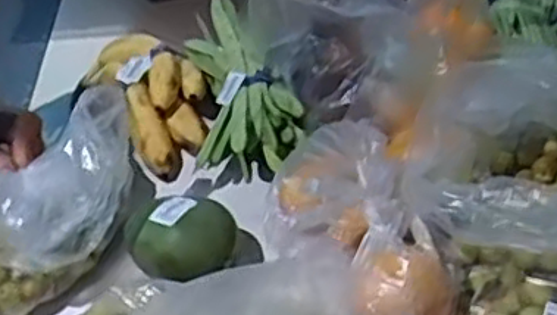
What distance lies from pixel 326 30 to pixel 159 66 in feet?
0.664

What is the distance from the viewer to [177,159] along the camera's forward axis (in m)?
0.936

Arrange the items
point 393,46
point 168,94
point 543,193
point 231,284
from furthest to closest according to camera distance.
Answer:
point 168,94 → point 393,46 → point 543,193 → point 231,284

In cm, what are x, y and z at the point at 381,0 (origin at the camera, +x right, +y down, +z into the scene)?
(9.8, -14.9, 80.3)

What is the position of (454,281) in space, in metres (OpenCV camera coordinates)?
(0.150, 0.106, 0.723)

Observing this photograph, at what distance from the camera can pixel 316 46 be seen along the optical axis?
0.926 metres

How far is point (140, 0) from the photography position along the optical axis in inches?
111.34

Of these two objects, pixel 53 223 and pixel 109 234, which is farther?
pixel 109 234

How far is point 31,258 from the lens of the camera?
0.766 meters

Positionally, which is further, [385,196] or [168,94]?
[168,94]

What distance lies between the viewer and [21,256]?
0.769 metres

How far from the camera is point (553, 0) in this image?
102.5 centimetres

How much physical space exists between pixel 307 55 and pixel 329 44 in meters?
0.033

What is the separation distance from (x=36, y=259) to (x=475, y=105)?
40.9 cm

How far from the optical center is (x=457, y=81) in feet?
2.342

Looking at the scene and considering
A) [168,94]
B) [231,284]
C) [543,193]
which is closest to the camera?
[231,284]

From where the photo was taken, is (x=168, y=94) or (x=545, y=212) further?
(x=168, y=94)

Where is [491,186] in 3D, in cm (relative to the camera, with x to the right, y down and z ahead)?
(18.5, 2.5, 73.2)

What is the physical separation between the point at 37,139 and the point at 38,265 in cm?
12.2

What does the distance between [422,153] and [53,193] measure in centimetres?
33.3

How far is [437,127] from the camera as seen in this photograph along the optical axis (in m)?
0.751

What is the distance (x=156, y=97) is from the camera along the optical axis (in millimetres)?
952

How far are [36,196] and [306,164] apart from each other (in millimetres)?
244
